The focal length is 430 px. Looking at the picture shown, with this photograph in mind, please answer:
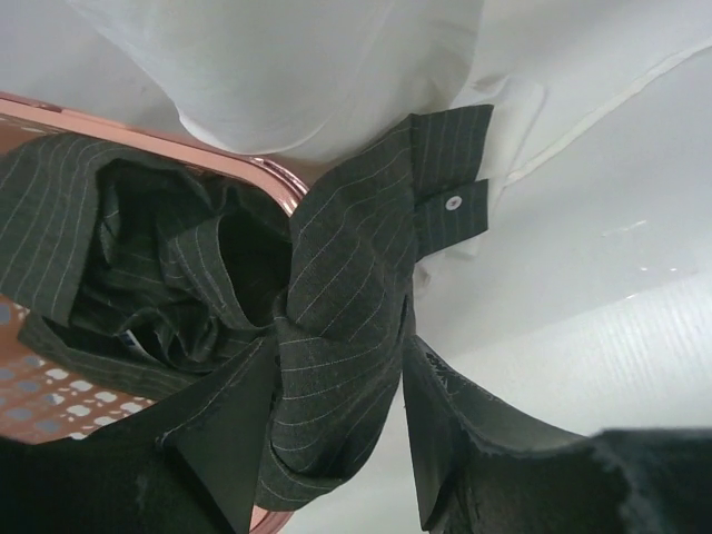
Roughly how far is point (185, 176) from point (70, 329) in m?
0.156

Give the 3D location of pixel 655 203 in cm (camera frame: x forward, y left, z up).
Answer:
(30.8, -21.1, 4.9)

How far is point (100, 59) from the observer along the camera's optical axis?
0.400 m

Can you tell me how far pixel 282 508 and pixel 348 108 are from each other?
179 mm

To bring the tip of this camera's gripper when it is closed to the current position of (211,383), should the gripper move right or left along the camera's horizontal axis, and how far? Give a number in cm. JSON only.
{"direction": "left", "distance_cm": 2.6}

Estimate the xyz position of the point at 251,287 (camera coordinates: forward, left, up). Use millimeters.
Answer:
(210, 53, -8)

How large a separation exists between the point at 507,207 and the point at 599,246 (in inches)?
2.84

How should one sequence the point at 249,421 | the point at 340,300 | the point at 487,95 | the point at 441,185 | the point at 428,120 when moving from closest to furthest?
the point at 249,421, the point at 340,300, the point at 428,120, the point at 441,185, the point at 487,95

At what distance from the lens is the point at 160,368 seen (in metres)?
0.288

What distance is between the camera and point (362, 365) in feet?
0.619

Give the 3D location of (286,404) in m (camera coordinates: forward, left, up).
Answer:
(0.184, 0.032, -0.057)

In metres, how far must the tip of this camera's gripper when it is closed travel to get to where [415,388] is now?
0.044

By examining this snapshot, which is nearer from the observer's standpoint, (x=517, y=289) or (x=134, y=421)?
(x=134, y=421)

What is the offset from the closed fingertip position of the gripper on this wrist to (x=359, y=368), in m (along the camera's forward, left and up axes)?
(0.040, -0.007, -0.018)

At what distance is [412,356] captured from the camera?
12.6cm

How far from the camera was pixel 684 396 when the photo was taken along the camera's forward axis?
1.034 feet

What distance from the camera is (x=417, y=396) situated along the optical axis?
0.109 meters

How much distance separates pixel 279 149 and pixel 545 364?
0.267 meters

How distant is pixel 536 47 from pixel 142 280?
314 mm

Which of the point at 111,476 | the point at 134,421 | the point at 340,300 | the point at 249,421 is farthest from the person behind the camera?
the point at 340,300

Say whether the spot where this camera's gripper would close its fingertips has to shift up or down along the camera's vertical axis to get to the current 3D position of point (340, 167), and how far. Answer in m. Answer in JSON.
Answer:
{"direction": "up", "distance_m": 0.071}

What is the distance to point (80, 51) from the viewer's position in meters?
0.404

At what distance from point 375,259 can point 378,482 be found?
25.8cm

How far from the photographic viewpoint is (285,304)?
19.6 cm

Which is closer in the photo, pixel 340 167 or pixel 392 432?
pixel 340 167

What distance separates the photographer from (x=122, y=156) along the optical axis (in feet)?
0.649

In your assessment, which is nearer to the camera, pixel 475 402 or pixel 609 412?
pixel 475 402
